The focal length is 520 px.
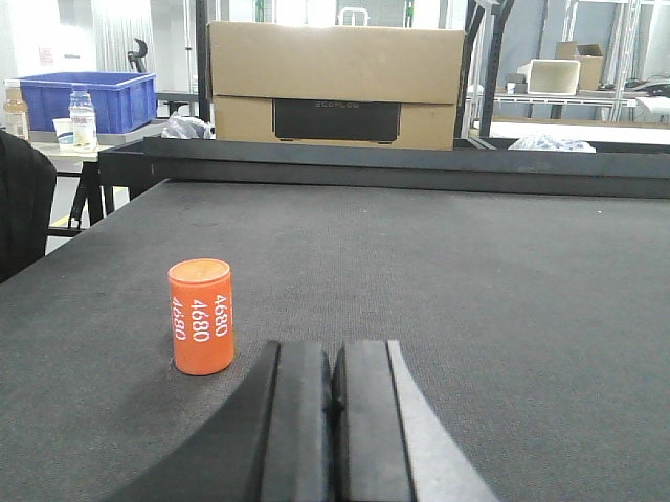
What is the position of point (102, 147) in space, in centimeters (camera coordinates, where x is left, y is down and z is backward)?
(63.0, -22.6, -148.3)

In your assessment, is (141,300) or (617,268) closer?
(141,300)

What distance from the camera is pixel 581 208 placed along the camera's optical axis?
0.872 metres

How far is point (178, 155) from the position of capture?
3.154ft

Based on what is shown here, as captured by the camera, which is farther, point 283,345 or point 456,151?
point 456,151

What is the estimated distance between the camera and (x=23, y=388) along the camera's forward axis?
14.58 inches

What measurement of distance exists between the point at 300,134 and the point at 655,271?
60.4 cm

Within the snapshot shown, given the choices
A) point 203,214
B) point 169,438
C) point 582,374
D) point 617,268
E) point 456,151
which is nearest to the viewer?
point 169,438

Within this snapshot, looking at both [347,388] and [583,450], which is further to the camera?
[583,450]

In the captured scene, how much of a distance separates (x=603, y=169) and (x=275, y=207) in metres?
0.598

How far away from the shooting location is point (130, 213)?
79.2 cm

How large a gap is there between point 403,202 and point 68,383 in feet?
2.023

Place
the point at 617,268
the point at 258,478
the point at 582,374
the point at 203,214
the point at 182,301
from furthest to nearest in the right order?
the point at 203,214 > the point at 617,268 > the point at 582,374 > the point at 182,301 > the point at 258,478

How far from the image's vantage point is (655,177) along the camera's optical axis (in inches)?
37.08

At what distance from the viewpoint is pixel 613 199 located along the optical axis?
3.079 ft

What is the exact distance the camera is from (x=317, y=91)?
0.939 metres

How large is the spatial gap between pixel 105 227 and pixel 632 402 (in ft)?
2.129

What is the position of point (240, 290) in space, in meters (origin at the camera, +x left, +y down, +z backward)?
(0.085, 0.065, -0.533)

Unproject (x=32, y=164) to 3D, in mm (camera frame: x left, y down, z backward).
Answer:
(375, -80, -673)

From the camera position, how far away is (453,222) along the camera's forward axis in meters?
0.778

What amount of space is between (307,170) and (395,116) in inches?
7.56

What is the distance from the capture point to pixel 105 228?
2.376 ft

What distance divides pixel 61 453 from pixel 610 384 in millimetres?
388
